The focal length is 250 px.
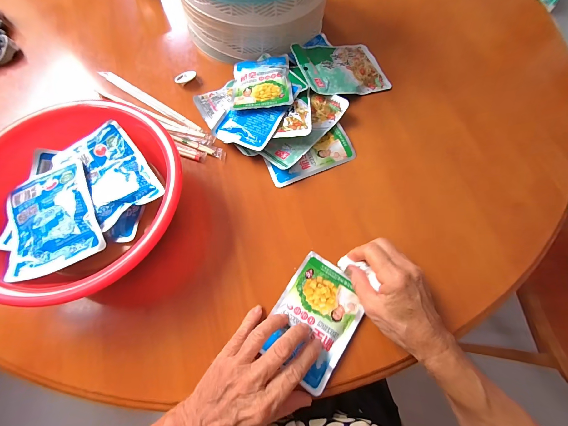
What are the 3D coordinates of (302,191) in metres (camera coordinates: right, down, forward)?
(0.026, -0.030, 0.349)

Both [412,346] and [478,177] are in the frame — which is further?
[478,177]

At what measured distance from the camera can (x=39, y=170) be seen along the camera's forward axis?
12.25 inches

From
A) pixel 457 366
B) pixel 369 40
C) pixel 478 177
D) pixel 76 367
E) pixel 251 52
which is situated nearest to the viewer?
pixel 457 366

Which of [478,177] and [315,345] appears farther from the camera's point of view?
[478,177]

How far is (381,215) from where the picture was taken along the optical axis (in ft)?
1.126

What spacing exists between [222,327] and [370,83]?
0.424 metres

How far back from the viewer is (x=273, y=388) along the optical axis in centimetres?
22.8

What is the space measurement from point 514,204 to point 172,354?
1.583 feet

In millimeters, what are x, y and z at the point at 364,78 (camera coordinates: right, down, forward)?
(131, -219, 411)

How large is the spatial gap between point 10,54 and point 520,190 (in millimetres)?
836

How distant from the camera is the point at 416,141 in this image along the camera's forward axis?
1.247ft

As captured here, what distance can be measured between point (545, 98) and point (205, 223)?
0.568 m

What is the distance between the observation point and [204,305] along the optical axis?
0.968 ft

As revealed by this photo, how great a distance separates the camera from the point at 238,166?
0.358 m

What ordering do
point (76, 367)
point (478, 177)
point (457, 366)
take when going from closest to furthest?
point (457, 366) < point (76, 367) < point (478, 177)

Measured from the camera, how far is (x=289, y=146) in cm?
35.6

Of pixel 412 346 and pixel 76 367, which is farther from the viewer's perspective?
pixel 76 367

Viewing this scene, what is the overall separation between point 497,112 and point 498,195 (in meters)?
0.144

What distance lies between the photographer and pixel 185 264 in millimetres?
313

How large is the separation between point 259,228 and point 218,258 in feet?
0.208

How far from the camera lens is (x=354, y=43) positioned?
453 mm

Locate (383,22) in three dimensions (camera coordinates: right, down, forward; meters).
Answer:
(0.184, -0.352, 0.466)
